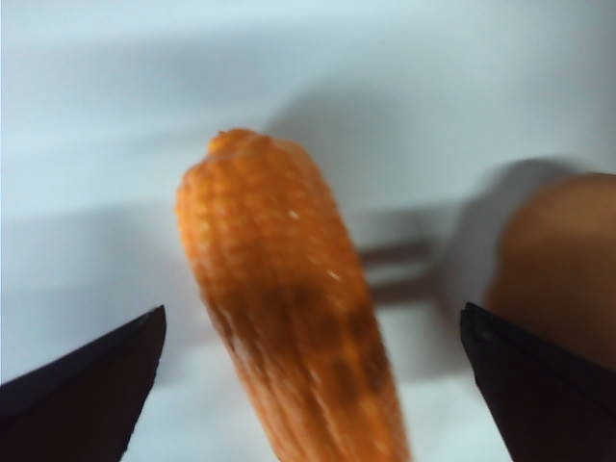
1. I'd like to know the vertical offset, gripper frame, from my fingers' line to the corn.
Moving 1.5 cm up aligns it.
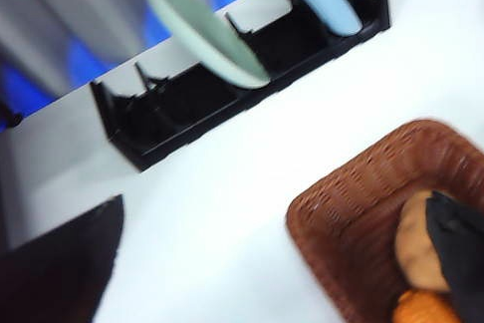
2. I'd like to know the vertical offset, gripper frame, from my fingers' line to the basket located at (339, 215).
Moving 19.2 cm down aligns it.
